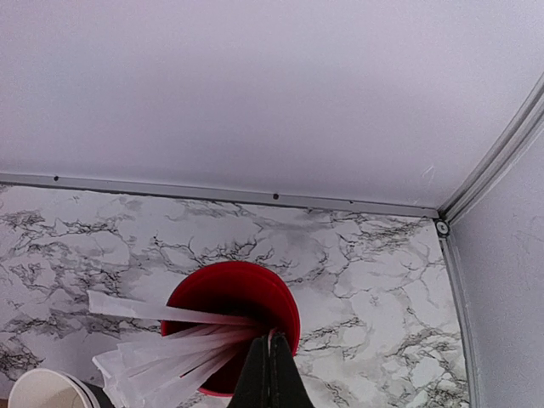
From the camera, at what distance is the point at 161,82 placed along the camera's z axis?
32.0 cm

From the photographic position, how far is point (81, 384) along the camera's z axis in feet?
0.604

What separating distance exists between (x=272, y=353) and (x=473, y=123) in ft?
1.404

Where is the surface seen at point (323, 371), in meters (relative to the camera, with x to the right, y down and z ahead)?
(0.072, 0.208, 0.315)

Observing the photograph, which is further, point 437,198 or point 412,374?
point 437,198

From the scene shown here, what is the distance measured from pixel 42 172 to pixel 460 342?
30.77 inches

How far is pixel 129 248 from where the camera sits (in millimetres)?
383

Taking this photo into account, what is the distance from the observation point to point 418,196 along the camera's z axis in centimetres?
47.9

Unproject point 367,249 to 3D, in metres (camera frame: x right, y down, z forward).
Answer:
(0.157, 0.073, 0.426)

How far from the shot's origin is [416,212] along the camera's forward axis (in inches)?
19.13

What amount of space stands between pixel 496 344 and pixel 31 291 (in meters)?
0.719

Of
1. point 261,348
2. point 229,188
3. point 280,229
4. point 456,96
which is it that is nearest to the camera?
point 261,348

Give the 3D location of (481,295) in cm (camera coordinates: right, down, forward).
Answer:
(37.5, 16.3, 39.4)

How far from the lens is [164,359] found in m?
0.156

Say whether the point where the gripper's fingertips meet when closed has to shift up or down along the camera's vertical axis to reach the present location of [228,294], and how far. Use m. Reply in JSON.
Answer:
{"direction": "down", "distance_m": 0.036}

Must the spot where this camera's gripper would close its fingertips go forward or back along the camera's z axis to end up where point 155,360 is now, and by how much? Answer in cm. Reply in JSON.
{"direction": "forward", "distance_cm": 5.3}

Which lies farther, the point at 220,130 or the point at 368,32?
the point at 220,130

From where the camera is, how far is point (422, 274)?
1.339 ft

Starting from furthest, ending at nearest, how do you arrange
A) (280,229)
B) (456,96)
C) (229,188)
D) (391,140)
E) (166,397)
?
1. (229,188)
2. (280,229)
3. (391,140)
4. (456,96)
5. (166,397)

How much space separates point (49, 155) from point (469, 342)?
2.563 ft

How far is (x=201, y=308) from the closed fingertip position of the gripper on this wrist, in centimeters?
17.4

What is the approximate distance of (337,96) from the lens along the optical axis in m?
0.333

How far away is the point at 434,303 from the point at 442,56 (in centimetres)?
34.7

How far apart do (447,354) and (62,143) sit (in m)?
0.679

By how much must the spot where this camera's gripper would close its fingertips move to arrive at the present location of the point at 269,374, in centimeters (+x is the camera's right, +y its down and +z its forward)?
(0.0, -0.2, -2.0)

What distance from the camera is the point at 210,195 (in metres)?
0.456

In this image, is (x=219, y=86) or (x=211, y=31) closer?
(x=211, y=31)
